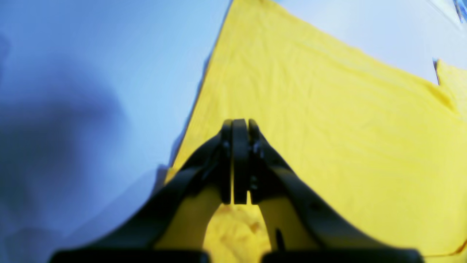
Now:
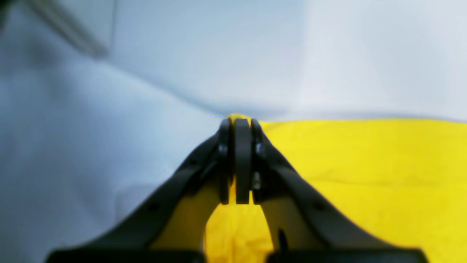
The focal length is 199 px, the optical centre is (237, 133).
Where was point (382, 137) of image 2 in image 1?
[323, 36]
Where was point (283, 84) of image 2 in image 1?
out of view
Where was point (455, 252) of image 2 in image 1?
[347, 99]
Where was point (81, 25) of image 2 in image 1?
out of view
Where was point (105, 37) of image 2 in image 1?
out of view
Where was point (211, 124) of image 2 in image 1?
out of view
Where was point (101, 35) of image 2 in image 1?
out of view
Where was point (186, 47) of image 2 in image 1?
out of view
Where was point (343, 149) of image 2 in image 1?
[302, 33]
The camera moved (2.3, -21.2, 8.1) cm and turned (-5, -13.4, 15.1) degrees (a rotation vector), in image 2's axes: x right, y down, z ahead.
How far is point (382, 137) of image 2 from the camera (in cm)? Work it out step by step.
In image 1: (323, 36)
Lens distortion: small
Corrected for the turn = (323, 36) rotated by (5, 13.4, -15.1) degrees = (354, -31)
Parallax in y = -31 - 137 = -168 px
Pixels from centre = -31 - 133 = -164 px
Depth = (focal length * move down - pixels from centre * move ahead) / parallax = (199 * (-21.2) - (-164) * 8.1) / (-168) = (-4218.8 - (-1328.4)) / (-168) = -2890.4 / (-168) = 17.2 cm
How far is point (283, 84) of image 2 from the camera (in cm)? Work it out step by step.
In image 1: out of view, so can't triangulate
Estimated depth ≈ 18.2 cm
